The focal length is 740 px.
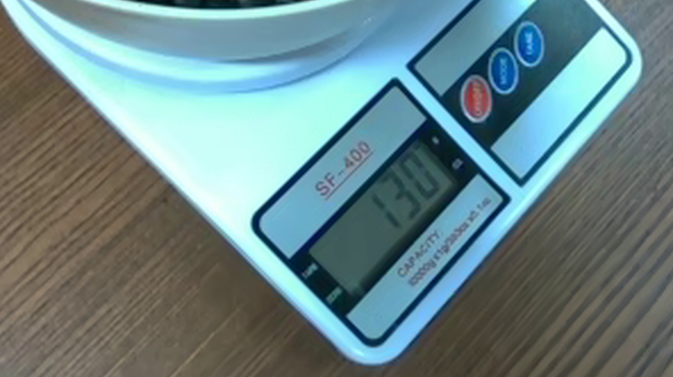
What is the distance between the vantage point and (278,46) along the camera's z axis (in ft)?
0.57

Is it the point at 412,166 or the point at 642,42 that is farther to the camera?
the point at 642,42

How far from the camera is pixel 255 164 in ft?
0.75

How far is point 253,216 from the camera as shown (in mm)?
226

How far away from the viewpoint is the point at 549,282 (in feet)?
0.85

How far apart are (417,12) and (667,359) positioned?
15.0cm

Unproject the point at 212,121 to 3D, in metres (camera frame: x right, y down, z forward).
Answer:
(-0.038, -0.021, 0.229)

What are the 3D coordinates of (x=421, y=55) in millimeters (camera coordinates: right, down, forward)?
(28, -44, 245)

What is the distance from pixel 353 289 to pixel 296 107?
0.196 ft

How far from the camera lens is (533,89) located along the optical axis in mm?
252

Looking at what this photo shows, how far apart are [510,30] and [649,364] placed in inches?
4.99

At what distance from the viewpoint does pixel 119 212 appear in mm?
242

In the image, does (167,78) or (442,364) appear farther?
(442,364)

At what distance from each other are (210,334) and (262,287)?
0.074 feet

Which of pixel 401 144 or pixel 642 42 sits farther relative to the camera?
pixel 642 42

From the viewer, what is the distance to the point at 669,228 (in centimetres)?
27.0

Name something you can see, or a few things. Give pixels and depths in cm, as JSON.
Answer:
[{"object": "white bowl", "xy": [301, 26], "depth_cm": 16.1}, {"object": "white scale", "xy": [278, 155], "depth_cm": 23.0}]

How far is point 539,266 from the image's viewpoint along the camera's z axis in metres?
0.26
